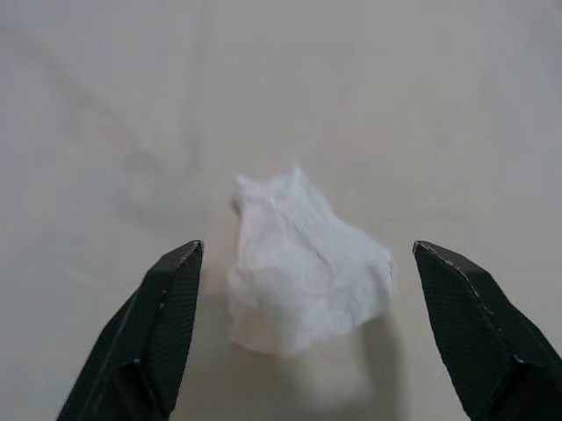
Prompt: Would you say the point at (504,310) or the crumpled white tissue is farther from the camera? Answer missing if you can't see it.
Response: crumpled white tissue

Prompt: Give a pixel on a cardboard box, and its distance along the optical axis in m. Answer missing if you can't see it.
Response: missing

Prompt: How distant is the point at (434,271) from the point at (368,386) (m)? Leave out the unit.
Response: 0.062

